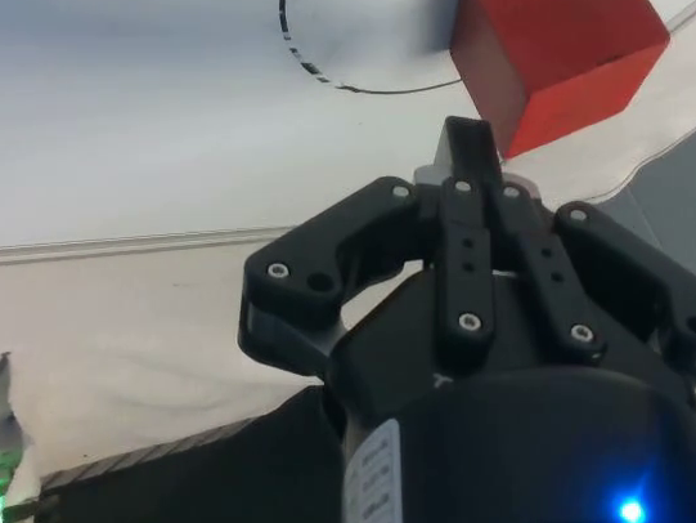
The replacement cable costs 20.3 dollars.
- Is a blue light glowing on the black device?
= Yes, it is.
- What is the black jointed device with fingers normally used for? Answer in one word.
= Gripping
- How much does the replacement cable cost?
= 20.3 dollars
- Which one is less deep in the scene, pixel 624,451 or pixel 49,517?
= pixel 624,451
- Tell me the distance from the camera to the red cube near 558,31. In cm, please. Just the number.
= 23.9
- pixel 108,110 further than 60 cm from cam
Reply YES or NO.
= NO
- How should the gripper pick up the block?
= Open the fingers wide, line them up with two opposite sides, and close them gently.
